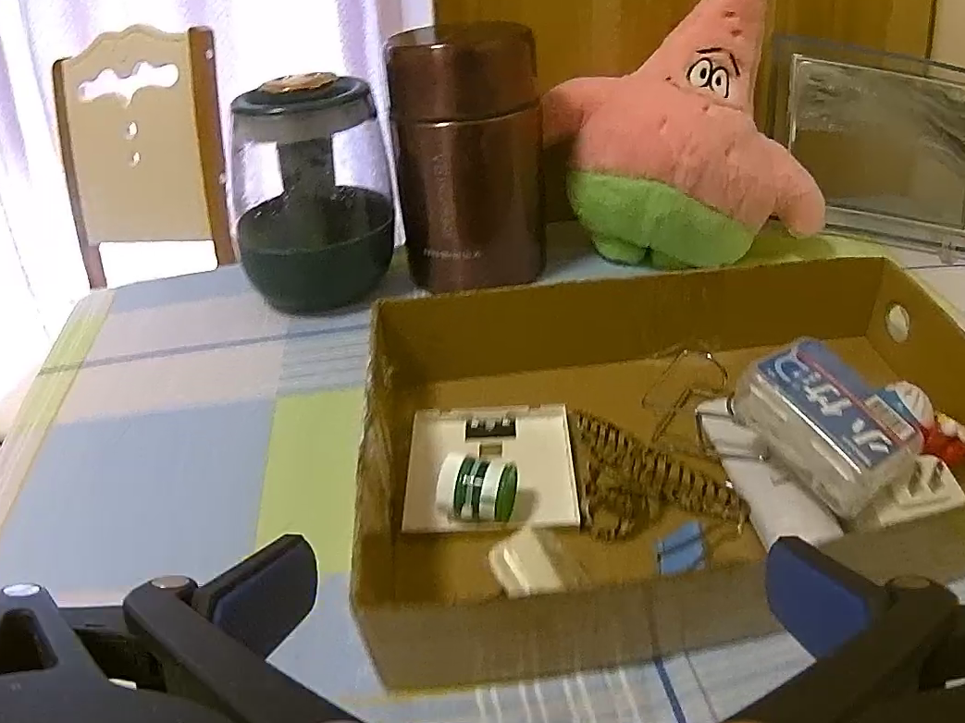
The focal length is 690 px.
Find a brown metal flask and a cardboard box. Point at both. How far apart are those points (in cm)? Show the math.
Brown metal flask: at (461, 84), depth ≈ 43.3 cm
Cardboard box: at (435, 618), depth ≈ 22.8 cm
Difference across the image ≈ 28.0 cm
Depth difference = 43.3 - 22.8 = 20.5 cm
Total distance = √(difference across the image² + depth difference²) = √(28.0² + 20.5²) = 34.7 cm
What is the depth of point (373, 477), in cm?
29.3
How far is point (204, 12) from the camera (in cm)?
109.0
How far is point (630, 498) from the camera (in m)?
0.344
